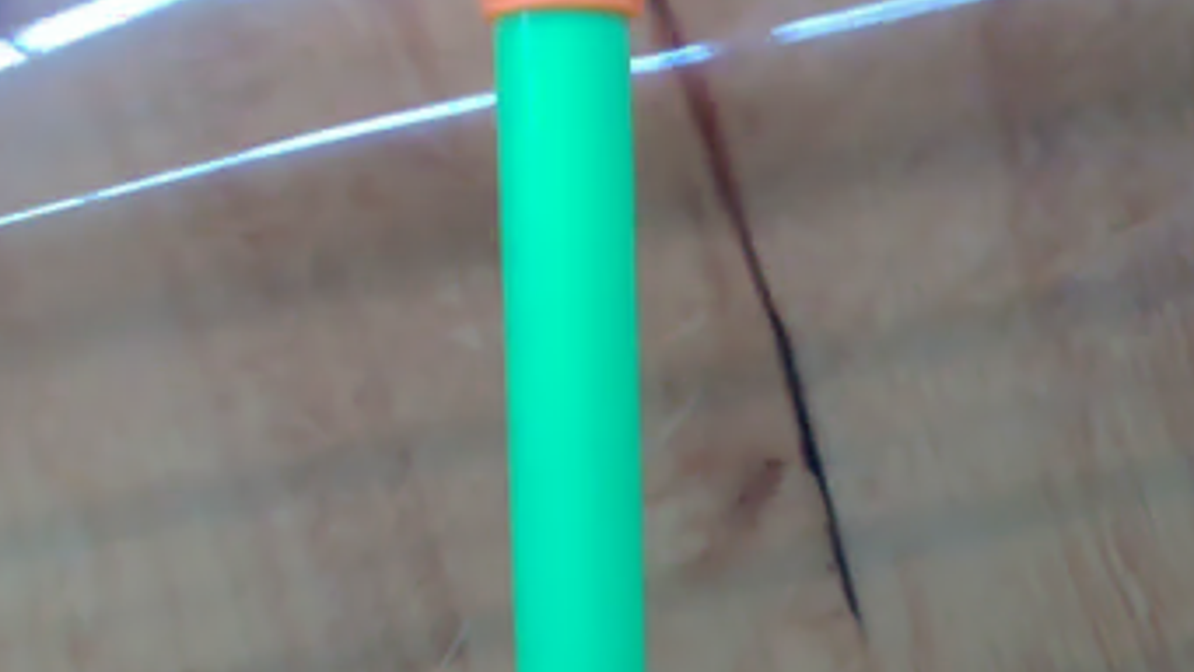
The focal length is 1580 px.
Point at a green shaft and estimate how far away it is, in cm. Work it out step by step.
Pixel: (558, 47)
Edges: (513, 512), (643, 509)
Span in pixels = sqrt((643 - 513)^2 + (512 - 509)^2) = 130 px
Real span: about 1.2 cm
Distance from the camera = focal length * real span / span in pixels = 1580 * 1.2 / 130 = 14.6 cm
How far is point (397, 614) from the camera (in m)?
0.329
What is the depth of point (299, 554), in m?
0.329
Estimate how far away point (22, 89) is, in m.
0.332
